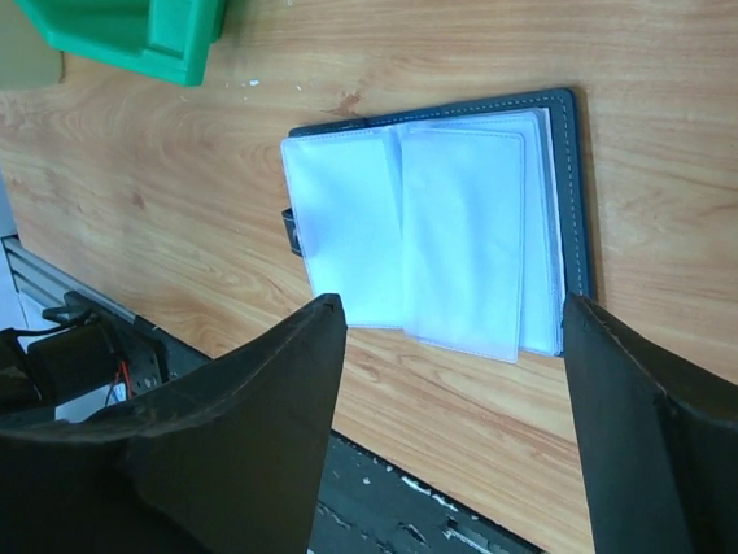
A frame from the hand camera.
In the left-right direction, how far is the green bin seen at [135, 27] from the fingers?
left 15.4 centimeters

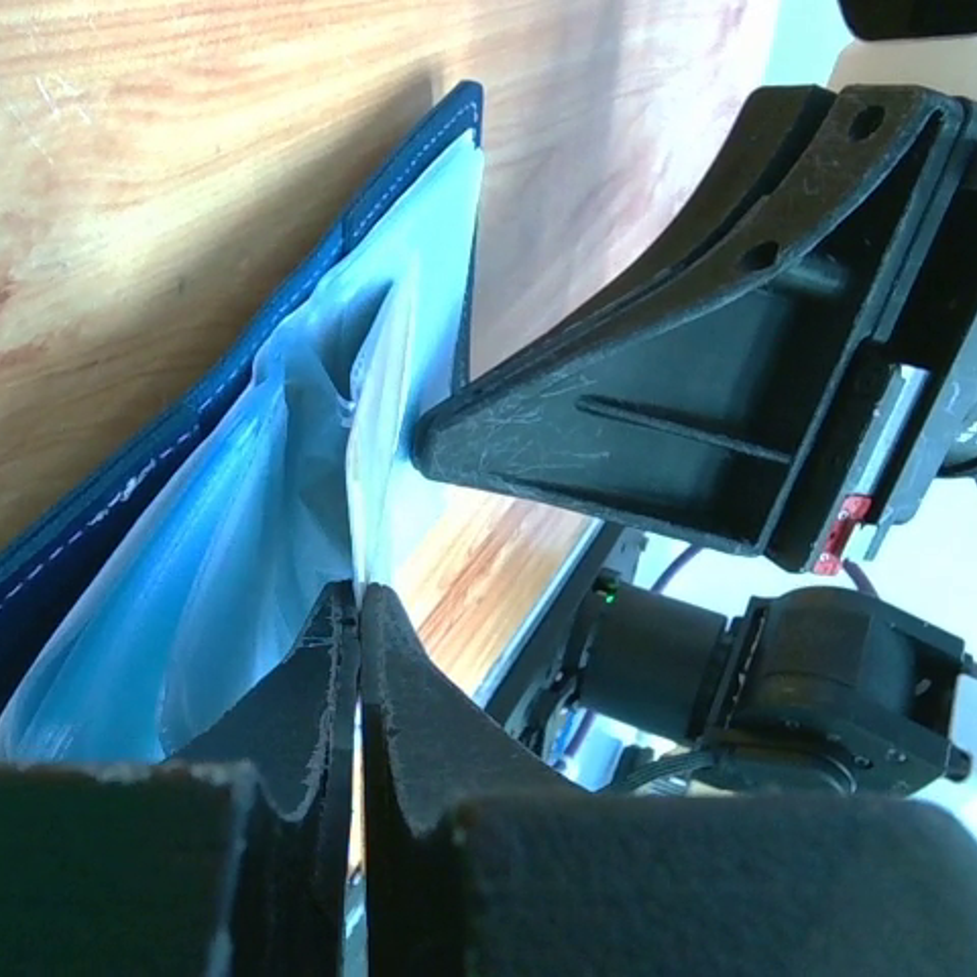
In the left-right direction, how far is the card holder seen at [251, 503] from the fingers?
left 1.7 centimeters

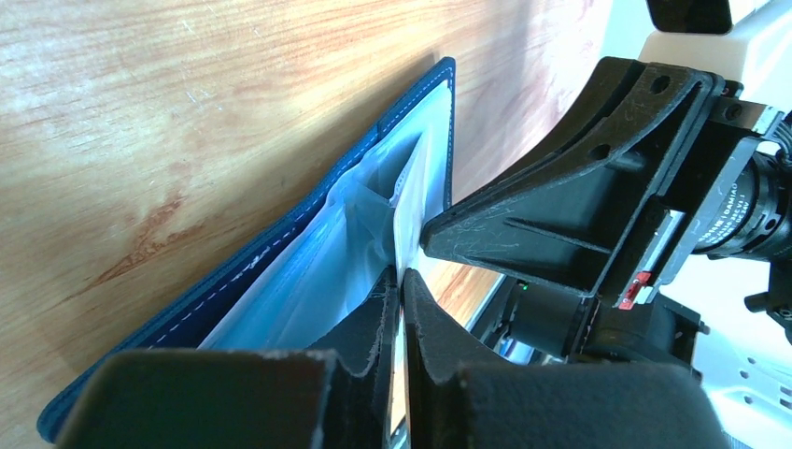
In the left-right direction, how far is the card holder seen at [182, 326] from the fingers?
left 5.2 centimeters

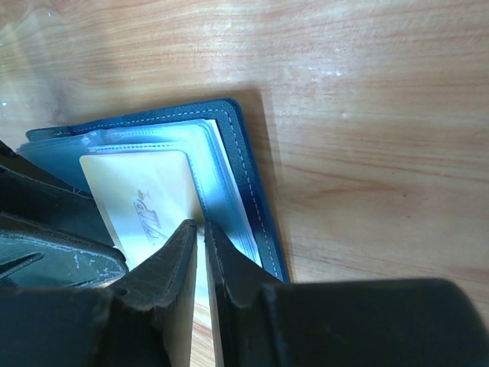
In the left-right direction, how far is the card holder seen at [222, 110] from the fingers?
right 1.2 centimeters

